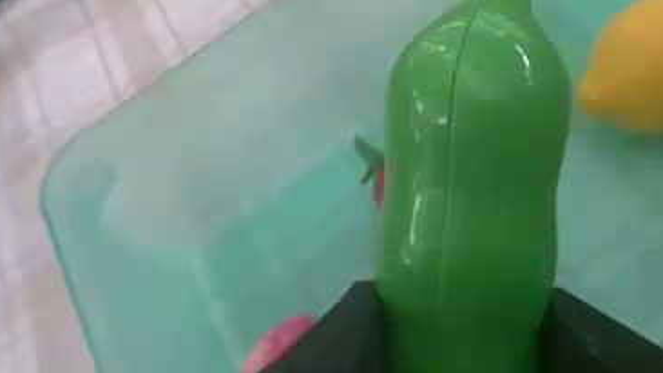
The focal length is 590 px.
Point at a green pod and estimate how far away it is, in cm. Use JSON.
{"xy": [479, 84], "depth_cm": 9.0}
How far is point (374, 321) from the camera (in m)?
0.087
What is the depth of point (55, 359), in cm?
23.1
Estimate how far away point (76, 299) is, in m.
0.241
